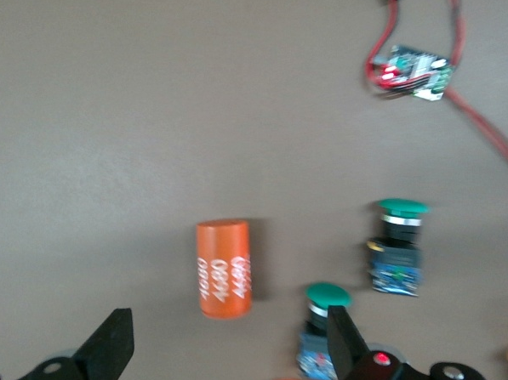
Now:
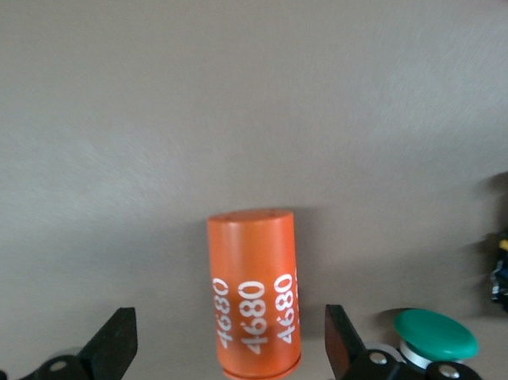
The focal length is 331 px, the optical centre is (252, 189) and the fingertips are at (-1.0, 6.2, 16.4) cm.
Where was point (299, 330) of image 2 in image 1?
[251, 293]
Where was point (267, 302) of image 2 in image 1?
[229, 273]
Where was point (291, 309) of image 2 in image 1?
[244, 278]
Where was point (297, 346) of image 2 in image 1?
[248, 301]
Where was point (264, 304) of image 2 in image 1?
[227, 274]
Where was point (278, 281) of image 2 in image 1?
[236, 261]
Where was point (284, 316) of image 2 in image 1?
[239, 281]
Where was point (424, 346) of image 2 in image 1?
[319, 301]
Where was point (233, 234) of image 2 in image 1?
[211, 233]
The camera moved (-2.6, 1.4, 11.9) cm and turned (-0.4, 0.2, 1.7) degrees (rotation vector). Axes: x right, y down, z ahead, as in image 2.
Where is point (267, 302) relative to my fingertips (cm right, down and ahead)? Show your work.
In image 1: (229, 273)
Lens distortion: small
Corrected for the turn = (229, 273) rotated by (0.4, -0.2, -1.7) degrees = (230, 271)
Shift in x = 230 - 267 = -37 px
Pixels from centre = 230 - 252 = -22 px
Depth = (focal length · move right - pixels from centre · move ahead) / shift = (331 · (-2.6) - (-22) · 11.9) / (-37) = (-860.6 - (-261.8)) / (-37) = -598.8 / (-37) = 16.2 cm
Right of the camera = (x - centre x) · depth / focal length = (267 - 252) · 16.2 / 331 = 0.7 cm
Down from the camera = (y - centre y) · depth / focal length = (302 - 189) · 16.2 / 331 = 5.5 cm
Offset = (right, down, depth) - fingertips = (0.7, 5.5, 16.2) - (-1.0, 6.2, 16.4) = (1.7, -0.7, -0.2) cm
Between the fingers? yes
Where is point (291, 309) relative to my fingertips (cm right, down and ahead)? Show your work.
In image 1: (244, 278)
Lens distortion: small
Corrected for the turn = (244, 278) rotated by (0.4, -0.2, -1.7) degrees = (245, 276)
Shift in x = 245 - 291 = -46 px
Pixels from centre = 245 - 252 = -7 px
Depth = (focal length · move right - pixels from centre · move ahead) / shift = (331 · (-2.6) - (-7) · 11.9) / (-46) = (-860.6 - (-83.3)) / (-46) = -777.3 / (-46) = 16.9 cm
Right of the camera = (x - centre x) · depth / focal length = (291 - 252) · 16.9 / 331 = 2.0 cm
Down from the camera = (y - centre y) · depth / focal length = (309 - 189) · 16.9 / 331 = 6.1 cm
Offset = (right, down, depth) - fingertips = (2.0, 6.1, 16.9) - (-1.0, 6.2, 16.4) = (3.0, -0.1, 0.5) cm
Between the fingers? maybe
